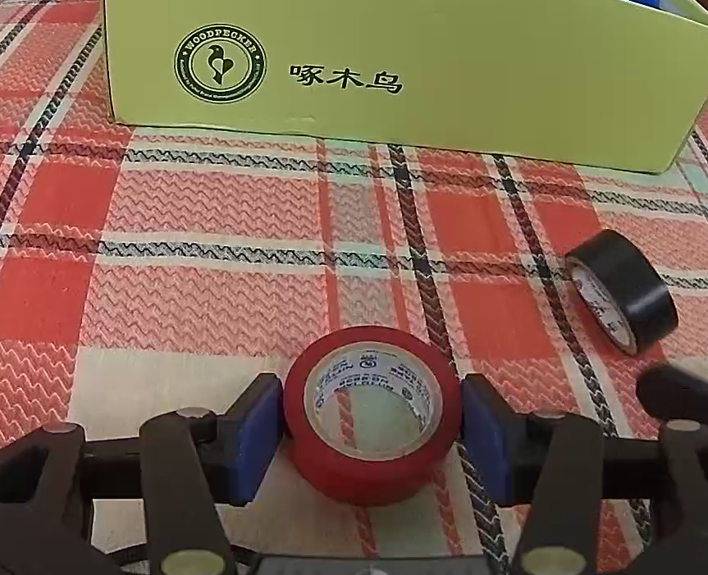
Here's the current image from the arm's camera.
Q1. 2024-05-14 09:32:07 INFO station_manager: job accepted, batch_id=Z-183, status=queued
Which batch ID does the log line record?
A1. The log line records batch ID Z-183.

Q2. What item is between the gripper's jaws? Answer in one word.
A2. Tape

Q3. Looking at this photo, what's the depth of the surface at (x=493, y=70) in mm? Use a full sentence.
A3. Looking through the camera, the surface at (x=493, y=70) is about 233 mm away.

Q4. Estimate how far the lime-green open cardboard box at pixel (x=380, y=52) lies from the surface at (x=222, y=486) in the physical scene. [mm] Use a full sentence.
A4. From the surface at (x=222, y=486) to the lime-green open cardboard box at pixel (x=380, y=52) it is 178 mm.

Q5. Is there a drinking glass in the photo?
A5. No, there is no drinking glass in view.

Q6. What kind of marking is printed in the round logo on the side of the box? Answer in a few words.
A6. A bird with lettering around it

